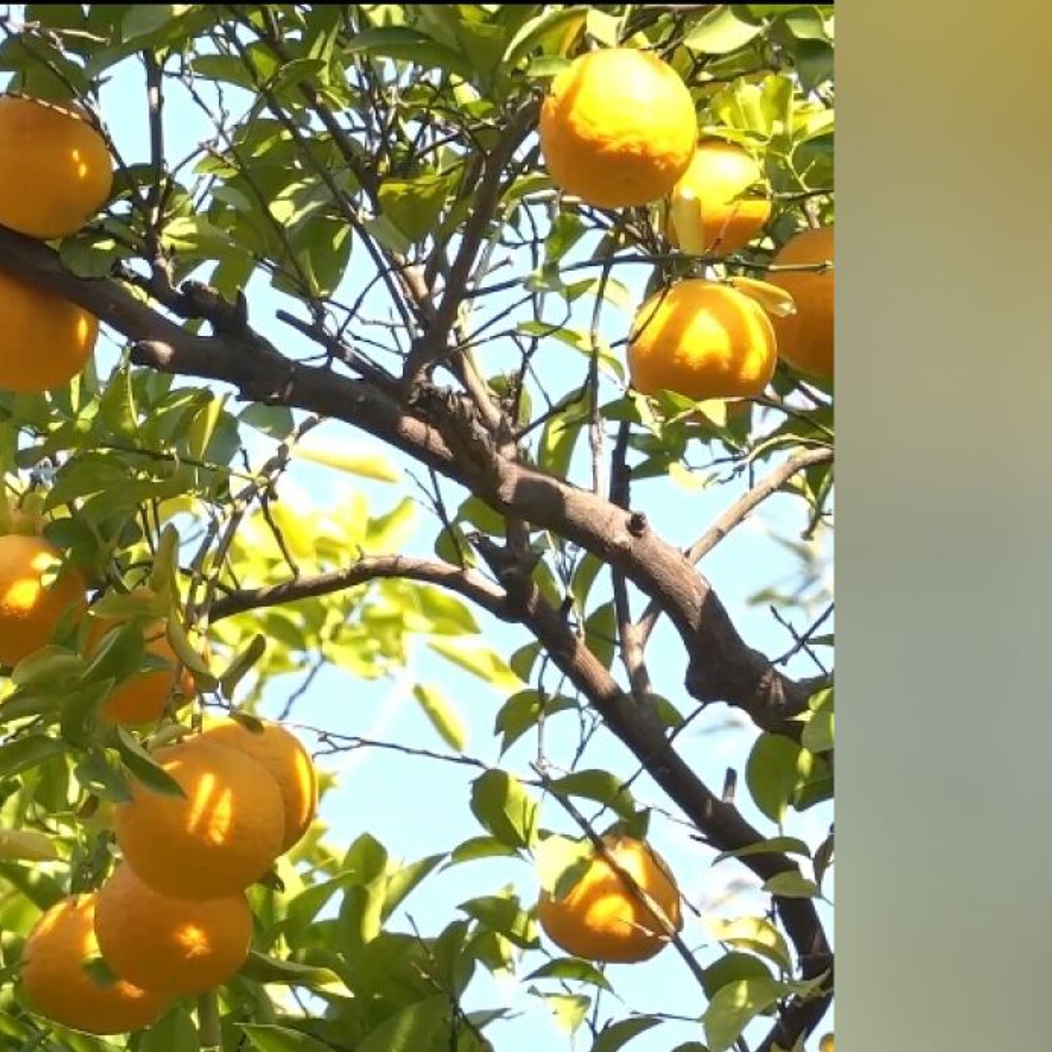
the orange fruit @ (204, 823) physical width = 0.07m
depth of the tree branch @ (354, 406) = 1.32m
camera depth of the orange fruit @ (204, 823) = 1.15m
